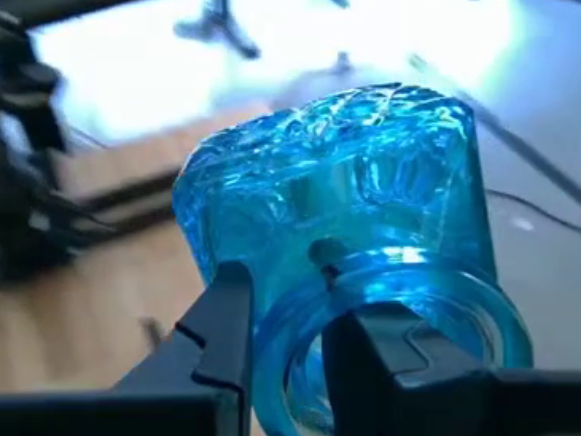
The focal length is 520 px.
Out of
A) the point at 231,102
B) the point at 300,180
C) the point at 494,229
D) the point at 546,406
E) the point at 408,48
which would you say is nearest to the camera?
the point at 546,406

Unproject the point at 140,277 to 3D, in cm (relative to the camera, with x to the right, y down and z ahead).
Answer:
(-18.4, 7.3, 62.0)

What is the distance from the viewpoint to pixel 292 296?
0.093 metres

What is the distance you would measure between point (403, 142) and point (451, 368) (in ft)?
0.164

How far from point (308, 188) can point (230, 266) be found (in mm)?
21

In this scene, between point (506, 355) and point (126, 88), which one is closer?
point (506, 355)

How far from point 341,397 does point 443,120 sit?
5.8 cm

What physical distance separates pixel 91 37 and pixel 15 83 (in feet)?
7.955

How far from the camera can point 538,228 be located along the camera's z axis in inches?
72.54

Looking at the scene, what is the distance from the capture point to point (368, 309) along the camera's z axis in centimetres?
8.3

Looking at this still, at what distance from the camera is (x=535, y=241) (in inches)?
71.08

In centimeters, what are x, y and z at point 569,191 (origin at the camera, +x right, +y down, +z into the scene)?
(99.2, -9.7, 196.2)

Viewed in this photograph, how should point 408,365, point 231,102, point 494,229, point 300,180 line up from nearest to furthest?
point 408,365, point 300,180, point 494,229, point 231,102

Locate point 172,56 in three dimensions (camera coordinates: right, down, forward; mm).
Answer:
(-570, -780, 2415)

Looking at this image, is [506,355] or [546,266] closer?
[506,355]

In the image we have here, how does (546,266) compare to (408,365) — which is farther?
(546,266)

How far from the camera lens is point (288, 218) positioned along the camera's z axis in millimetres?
101

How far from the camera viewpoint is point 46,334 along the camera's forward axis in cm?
56.1

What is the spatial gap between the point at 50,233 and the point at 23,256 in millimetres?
43

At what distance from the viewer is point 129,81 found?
2.278 meters

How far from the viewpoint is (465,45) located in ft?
8.485

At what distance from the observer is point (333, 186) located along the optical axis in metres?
0.102
